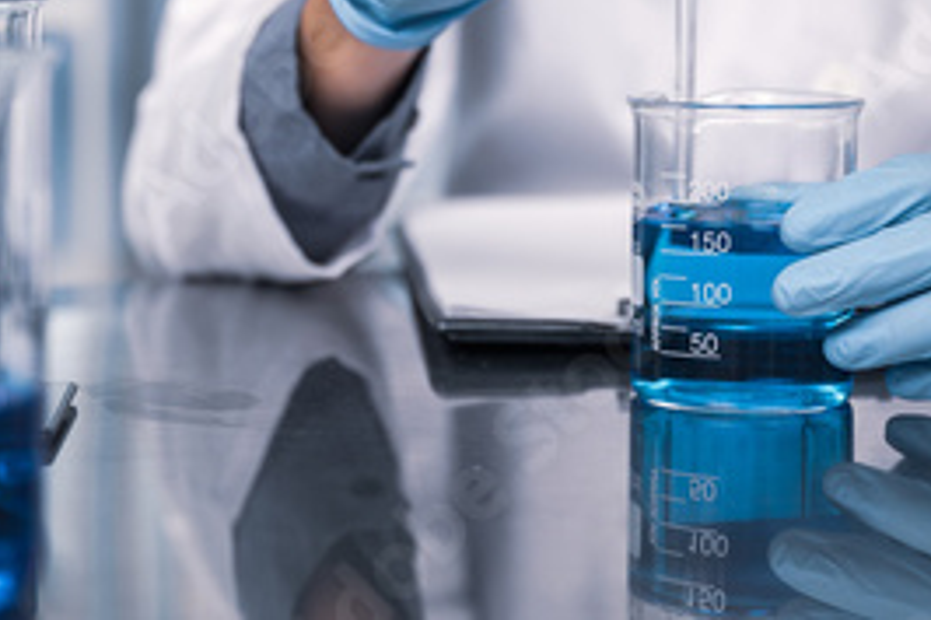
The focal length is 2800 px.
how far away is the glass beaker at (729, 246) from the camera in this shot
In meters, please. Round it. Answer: roughly 0.86m
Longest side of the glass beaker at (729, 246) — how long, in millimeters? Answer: roughly 96mm
